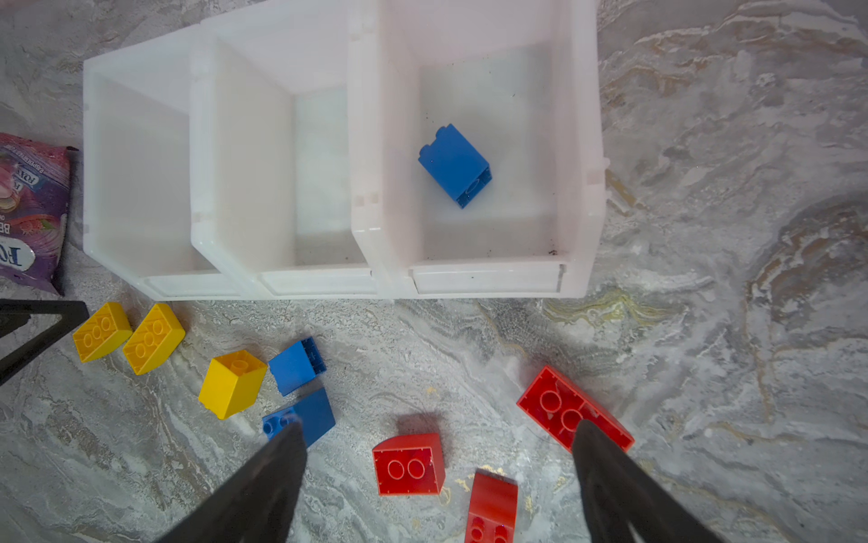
> Suppose a toy car drives from the blue brick near [296, 364] straight to the photo's right side. Does it have to cross the middle of the photo? Return JSON.
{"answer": "yes"}
> Would you agree or disagree that, from the camera's view, the red lego near [556, 402] is not on the gripper's left? Return JSON.
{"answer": "agree"}
> Along the image's horizontal, which way should someone push the blue lego near [450, 159] to move it toward the blue brick near [296, 364], right or left? Return JSON.
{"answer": "left"}
> To get the red lego near [556, 402] farther from the gripper, should someone slide it left or right in the camera image? Return JSON.
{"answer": "right"}
